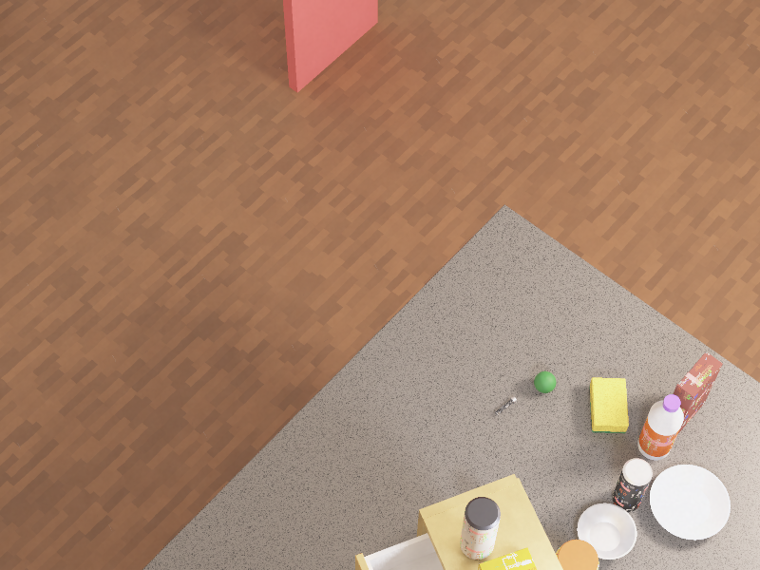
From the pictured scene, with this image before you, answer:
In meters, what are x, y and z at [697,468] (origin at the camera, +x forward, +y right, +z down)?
(2.681, 0.593, 0.343)

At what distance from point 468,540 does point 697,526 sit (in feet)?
2.169

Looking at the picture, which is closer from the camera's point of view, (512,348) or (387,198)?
(512,348)

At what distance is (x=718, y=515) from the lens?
264.5cm

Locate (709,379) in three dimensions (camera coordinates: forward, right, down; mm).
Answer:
(2614, 599, 172)

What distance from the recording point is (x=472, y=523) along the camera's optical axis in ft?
6.928

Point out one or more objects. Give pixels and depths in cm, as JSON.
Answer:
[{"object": "bowl", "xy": [607, 530], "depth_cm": 263.8}, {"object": "can", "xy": [480, 527], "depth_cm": 210.9}]

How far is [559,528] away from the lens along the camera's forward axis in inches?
104.06

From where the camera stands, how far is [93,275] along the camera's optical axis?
3668mm

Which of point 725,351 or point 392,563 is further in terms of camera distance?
point 725,351

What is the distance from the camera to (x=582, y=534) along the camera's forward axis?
8.599ft

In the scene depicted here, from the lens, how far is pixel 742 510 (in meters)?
2.664

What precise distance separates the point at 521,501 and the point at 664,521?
479 mm

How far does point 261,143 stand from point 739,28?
1.411 meters

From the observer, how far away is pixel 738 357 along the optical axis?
3.565 m

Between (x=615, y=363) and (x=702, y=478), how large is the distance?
0.938ft

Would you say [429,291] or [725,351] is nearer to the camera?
[429,291]

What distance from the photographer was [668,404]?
101.13 inches
